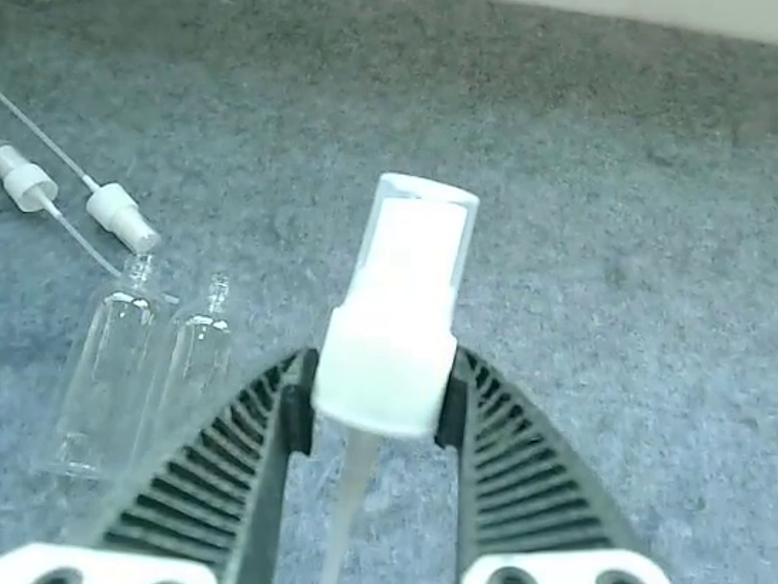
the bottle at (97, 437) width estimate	4.5 centimeters
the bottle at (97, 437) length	11.9 centimeters
